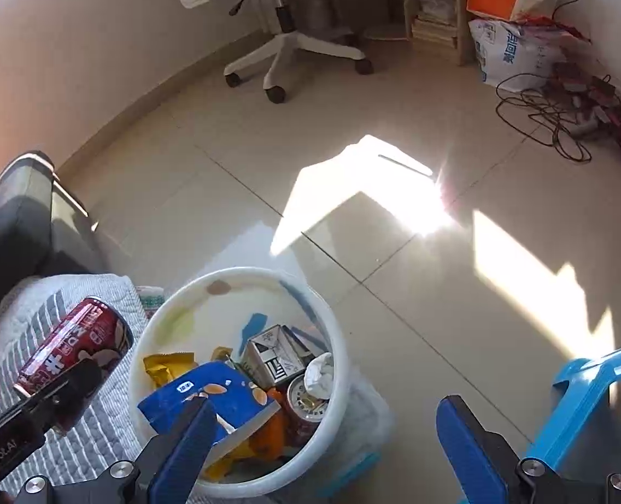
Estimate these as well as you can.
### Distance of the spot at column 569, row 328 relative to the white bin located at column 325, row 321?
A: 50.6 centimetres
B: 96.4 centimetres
A

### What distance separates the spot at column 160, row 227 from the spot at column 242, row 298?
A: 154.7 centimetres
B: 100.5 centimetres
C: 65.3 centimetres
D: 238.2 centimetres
C

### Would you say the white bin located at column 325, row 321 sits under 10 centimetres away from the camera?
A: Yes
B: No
B

